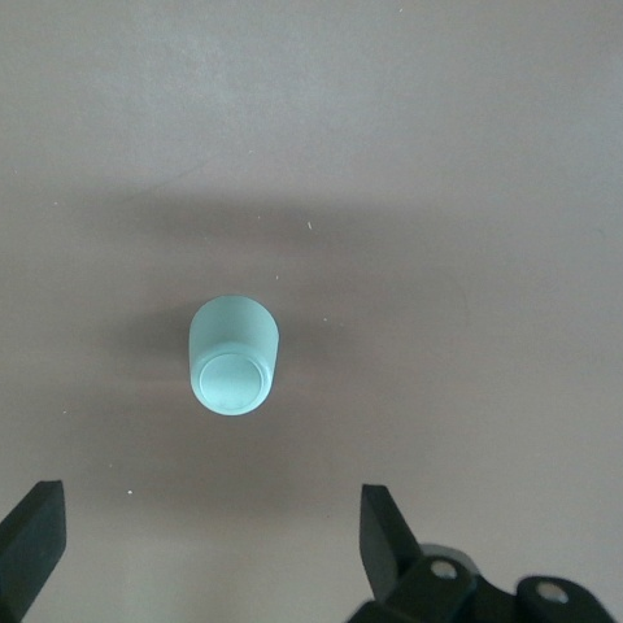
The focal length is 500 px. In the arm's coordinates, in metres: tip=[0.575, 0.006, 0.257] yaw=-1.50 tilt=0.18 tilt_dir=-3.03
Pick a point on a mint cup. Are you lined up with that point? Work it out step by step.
Mint cup: pixel (235, 334)
Going straight down, the gripper lands at: (231, 295)
Gap right in the image ~ 0.003 m
Gap up in the image ~ -0.012 m
Image right, in the arm's axes = (cos(yaw), sin(yaw)) = (cos(-1.50), sin(-1.50)) = (0.071, -0.997)
Image up, in the arm's axes = (-sin(yaw), cos(yaw)) = (0.997, 0.071)
Move = gap right * image right + gap up * image up = 0.003 * (0.071, -0.997) + (-0.012) * (0.997, 0.071) = (-0.012, -0.004) m
Target = tip + move = (0.575, 0.006) + (-0.012, -0.004) = (0.563, 0.002) m
Length of the move = sqrt((-0.012)**2 + (-0.004)**2) = 0.013 m
Lined up (within 0.02 m)? 0.013 < 0.02, so yes
